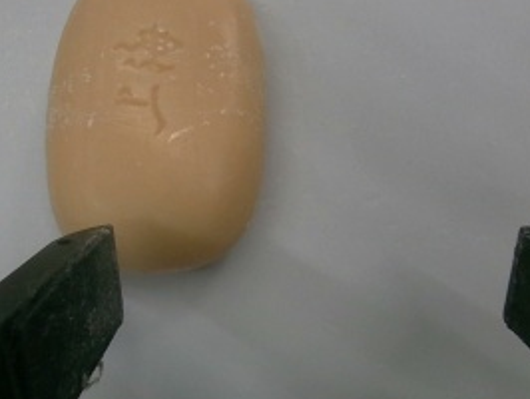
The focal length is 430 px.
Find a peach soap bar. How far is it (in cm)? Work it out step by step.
Location: (156, 108)
Endpoints: (48, 126), (262, 126)
Size in the image = 262 - 48 = 214 px
True size ~ 5.3 cm
Depth = focal length * true size / size in the image = 430 * 5.3 / 214 = 10.6 cm
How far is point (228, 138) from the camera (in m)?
0.11
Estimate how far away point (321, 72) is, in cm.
13.5
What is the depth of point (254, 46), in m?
0.12
